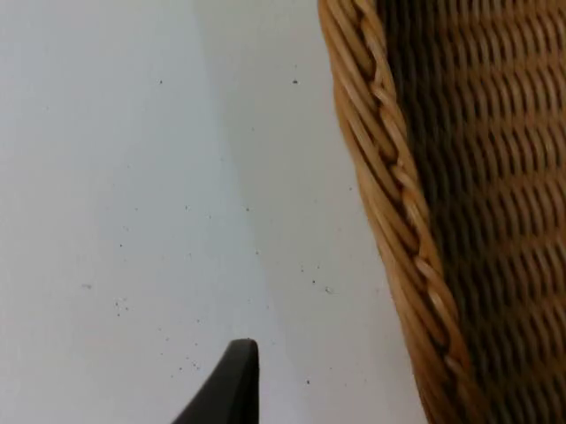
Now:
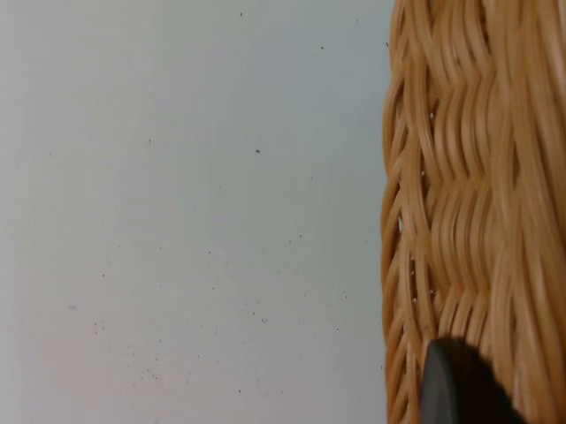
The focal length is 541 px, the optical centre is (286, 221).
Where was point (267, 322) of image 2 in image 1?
[337, 287]
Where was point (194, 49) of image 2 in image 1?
out of view
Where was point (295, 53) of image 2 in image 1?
out of view
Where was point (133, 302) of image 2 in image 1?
[163, 270]
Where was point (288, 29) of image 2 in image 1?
out of view
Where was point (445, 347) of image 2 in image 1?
on the gripper
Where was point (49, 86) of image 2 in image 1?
[44, 28]
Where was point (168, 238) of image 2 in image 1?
[198, 189]
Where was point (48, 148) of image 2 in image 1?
[47, 98]
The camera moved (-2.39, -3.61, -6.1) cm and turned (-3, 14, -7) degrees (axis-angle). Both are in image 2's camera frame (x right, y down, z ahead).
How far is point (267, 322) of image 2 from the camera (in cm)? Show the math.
In image 1: (337, 287)
Lens distortion: small
Without the rotation = (337, 287) rotated by (3, -14, 7) degrees = (198, 256)
Parallax in x = 198 − 267 = -69 px
Pixels from centre = 198 − 286 = -88 px
Depth = (focal length × move right − pixels from centre × move ahead) ÷ parallax = (541 × (-2.39) − (-88) × (-6.1)) ÷ (-69) = (-1292.99 − 536.8) ÷ (-69) = -1829.79 ÷ (-69) = 26.5 cm
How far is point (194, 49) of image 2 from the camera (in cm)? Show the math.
In image 1: out of view, so can't triangulate
Depth by eye ≈ 25.6 cm
